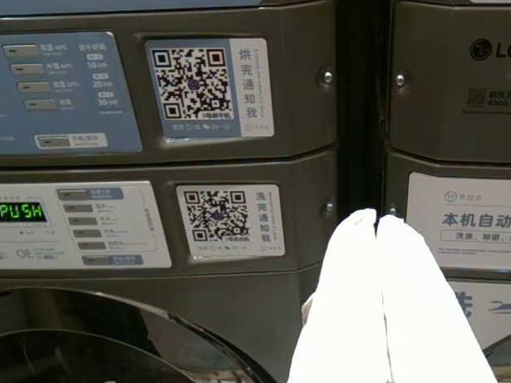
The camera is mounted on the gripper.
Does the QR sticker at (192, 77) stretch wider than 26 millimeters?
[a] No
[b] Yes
b
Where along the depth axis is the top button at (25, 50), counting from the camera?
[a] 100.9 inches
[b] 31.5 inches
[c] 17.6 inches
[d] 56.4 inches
c
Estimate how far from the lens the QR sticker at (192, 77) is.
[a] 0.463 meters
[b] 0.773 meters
a
